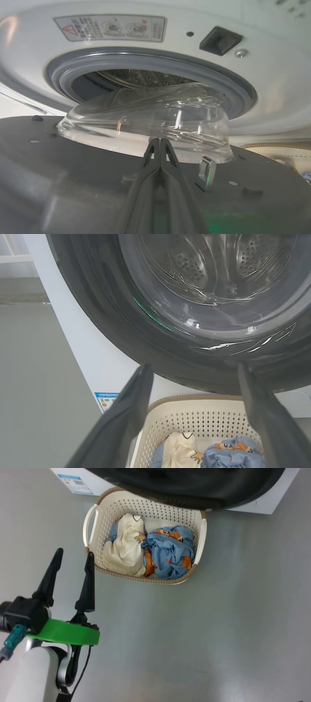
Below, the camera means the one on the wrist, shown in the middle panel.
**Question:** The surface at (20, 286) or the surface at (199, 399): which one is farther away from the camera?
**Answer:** The surface at (20, 286).

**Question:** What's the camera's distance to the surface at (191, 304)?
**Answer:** 39.5 centimetres.

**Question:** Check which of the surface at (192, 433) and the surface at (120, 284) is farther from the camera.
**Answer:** The surface at (192, 433).

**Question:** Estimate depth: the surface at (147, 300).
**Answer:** 37.9 centimetres.

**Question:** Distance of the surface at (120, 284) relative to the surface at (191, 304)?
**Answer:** 12.9 centimetres.

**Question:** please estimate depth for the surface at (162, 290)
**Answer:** 38.8 centimetres.

